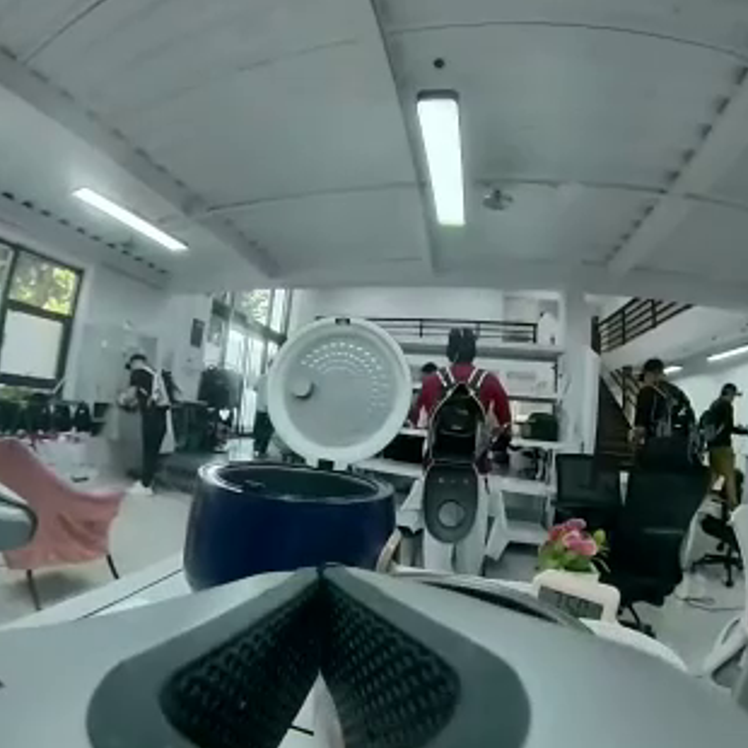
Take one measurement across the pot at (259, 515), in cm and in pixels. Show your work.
Actual size ≈ 25.2 cm
Edge pixels: (190, 527), (394, 507)
Size in pixels = sqrt((394 - 190)^2 + (527 - 507)^2) = 205 px
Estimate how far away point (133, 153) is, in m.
2.262
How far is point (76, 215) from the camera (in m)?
3.242
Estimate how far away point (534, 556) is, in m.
2.659
